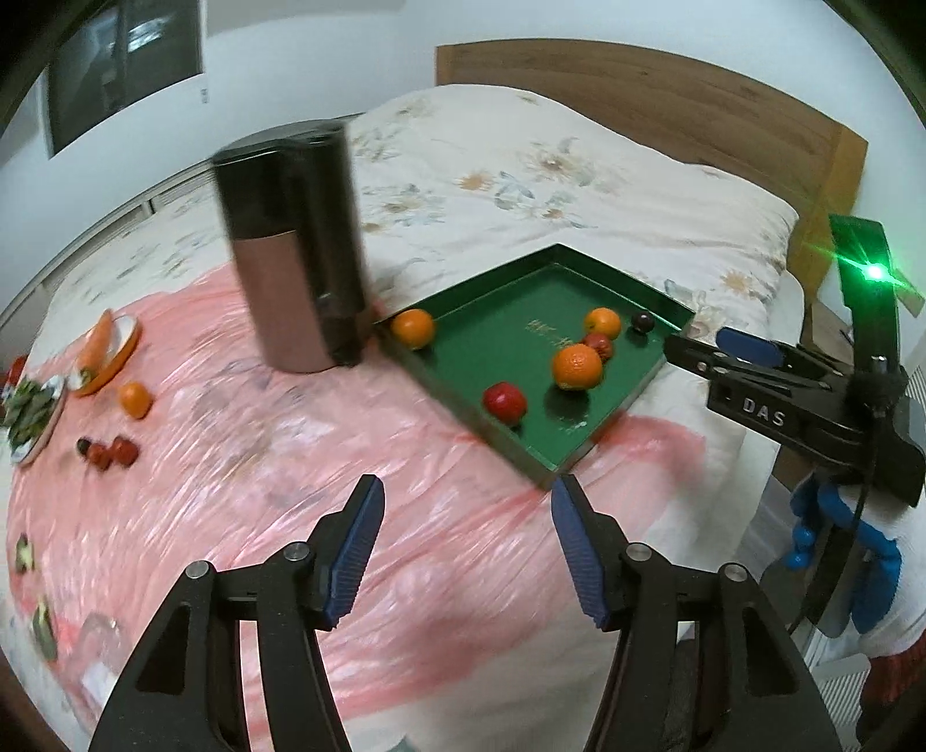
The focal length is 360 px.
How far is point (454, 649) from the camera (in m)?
0.168
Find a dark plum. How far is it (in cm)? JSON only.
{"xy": [641, 321], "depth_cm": 35.9}
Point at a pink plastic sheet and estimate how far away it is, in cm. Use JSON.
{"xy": [232, 463], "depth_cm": 25.0}
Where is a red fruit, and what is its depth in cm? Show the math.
Location: (505, 401)
Endpoints: (488, 388), (524, 416)
Size in the image = sqrt((524 - 488)^2 + (416 - 388)^2) = 46 px
Real size ≈ 3.5 cm
Depth = focal length * real size / size in the image = 360 * 3.5 / 46 = 27.4 cm
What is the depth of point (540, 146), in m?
0.680
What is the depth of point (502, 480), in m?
0.241
